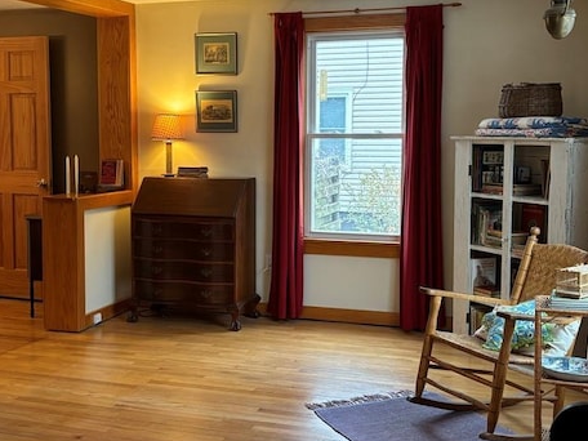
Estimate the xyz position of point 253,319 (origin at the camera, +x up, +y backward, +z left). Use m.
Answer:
(-0.73, -5.50, 0.30)

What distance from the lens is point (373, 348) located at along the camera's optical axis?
477 centimetres

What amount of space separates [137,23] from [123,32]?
0.14 metres

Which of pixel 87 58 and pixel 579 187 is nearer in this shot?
pixel 579 187

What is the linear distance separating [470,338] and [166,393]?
157 centimetres

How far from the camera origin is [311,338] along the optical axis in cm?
500

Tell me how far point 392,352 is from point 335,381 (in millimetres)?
688

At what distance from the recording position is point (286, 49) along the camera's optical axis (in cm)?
524

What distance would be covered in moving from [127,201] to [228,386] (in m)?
2.10

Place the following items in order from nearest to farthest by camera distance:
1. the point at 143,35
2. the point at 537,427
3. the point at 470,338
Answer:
the point at 537,427, the point at 470,338, the point at 143,35

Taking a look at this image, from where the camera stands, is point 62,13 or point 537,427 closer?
point 537,427

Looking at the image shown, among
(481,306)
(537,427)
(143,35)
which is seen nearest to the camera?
(537,427)

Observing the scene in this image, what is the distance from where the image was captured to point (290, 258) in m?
5.39

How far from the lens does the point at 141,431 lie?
3.41m

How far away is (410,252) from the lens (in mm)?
5098

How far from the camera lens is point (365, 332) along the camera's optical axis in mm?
5172

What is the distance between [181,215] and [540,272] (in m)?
2.47

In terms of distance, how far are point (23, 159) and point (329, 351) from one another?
3027mm

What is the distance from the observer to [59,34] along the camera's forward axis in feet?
19.3

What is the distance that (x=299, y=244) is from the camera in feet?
17.7

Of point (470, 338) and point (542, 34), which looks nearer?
point (470, 338)

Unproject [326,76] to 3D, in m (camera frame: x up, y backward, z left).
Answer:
(1.03, -5.32, -0.23)

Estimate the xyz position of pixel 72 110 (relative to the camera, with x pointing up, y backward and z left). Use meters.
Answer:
(0.89, -5.93, 1.78)
